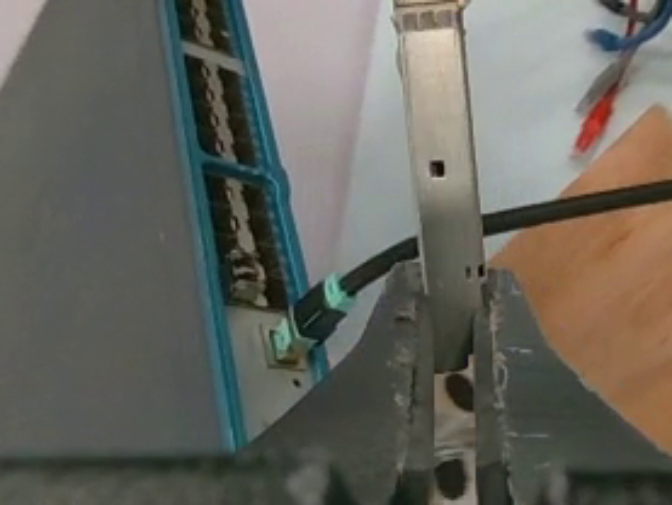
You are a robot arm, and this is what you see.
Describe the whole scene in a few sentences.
A dark gripper holds a slim silver metal module upright in the middle of the view. To the left is a grey device with a blue-edged row of open slots, and a black cable with teal parts at its end is plugged into it. Behind them are a pale surface, a brown area on the right and some red, blue and grey leads in the top right corner.
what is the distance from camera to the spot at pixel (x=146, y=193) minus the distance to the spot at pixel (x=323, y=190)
-46.0 centimetres
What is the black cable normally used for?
It is normally used to connect pieces of equipment so they can carry signals or power.
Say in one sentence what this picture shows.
A gripper is holding a thin silver metal part next to a grey and blue device that has a black cable plugged into it.
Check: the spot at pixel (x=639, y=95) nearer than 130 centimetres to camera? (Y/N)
Y
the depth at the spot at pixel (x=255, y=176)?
35.0 centimetres
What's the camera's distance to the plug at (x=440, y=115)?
12.9 centimetres
